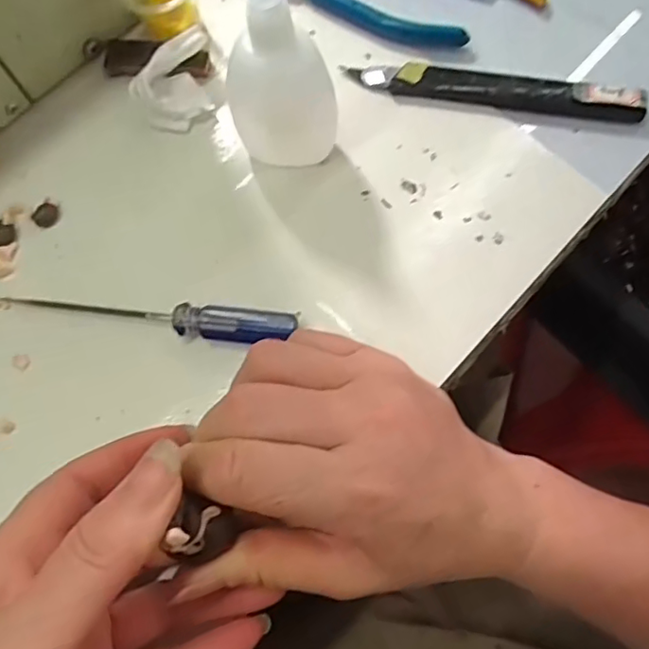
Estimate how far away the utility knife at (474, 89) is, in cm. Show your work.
Edge pixels: (342, 71), (646, 108)
Real size across the view ≈ 14.7 cm
Apparent size = √((646 - 342)² + (108 - 71)²) = 306 px
Focal length ≈ 580 px
Distance from the camera = focal length · real size / apparent size = 580 · 14.7 / 306 = 27.9 cm
